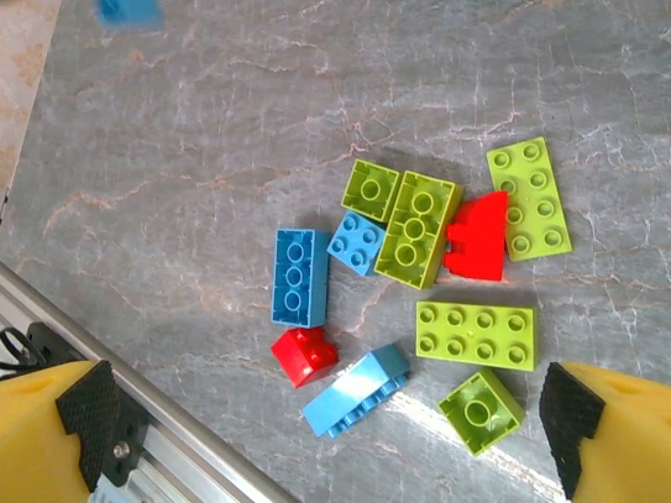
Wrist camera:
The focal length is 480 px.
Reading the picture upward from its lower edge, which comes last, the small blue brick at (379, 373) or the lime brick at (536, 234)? The lime brick
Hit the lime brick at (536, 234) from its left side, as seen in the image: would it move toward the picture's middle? No
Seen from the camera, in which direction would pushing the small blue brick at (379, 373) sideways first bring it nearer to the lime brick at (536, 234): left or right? Right
